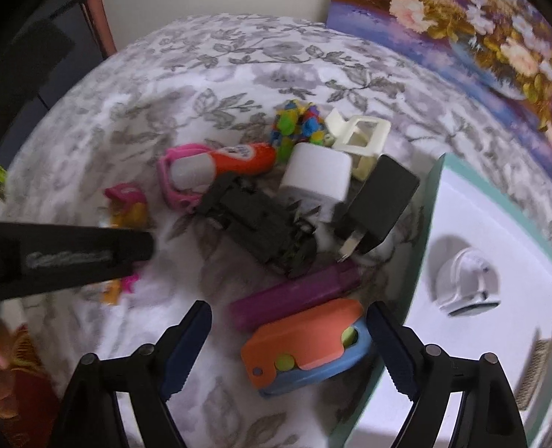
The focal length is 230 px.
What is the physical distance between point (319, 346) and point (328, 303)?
0.081 ft

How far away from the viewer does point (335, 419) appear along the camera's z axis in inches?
3.85

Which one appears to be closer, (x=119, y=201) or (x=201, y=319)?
(x=201, y=319)

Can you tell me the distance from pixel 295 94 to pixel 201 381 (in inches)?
10.25

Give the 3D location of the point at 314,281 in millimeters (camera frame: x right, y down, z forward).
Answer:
(22, 33, 126)

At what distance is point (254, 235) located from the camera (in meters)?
0.124

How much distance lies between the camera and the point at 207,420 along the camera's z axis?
98 mm

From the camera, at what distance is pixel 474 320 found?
0.112 meters

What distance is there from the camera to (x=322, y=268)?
0.129 m

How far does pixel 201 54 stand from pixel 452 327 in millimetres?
449

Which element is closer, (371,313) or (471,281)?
(371,313)

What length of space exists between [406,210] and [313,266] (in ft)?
0.283

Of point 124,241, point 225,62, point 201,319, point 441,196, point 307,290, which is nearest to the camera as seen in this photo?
point 124,241

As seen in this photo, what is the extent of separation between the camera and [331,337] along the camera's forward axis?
103 mm

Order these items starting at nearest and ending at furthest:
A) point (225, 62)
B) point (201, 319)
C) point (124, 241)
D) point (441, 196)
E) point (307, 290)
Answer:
point (124, 241), point (201, 319), point (307, 290), point (441, 196), point (225, 62)

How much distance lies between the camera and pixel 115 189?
0.125 meters

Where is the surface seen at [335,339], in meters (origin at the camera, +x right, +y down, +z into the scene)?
(0.030, 0.059, 0.103)

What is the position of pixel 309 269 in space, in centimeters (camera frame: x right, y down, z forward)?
(2.0, 2.7, 13.3)

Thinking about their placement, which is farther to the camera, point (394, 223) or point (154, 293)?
point (154, 293)

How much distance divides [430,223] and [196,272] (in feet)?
0.496

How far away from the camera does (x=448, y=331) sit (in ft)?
0.367

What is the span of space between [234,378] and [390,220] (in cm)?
12.9

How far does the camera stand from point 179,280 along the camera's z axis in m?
0.137
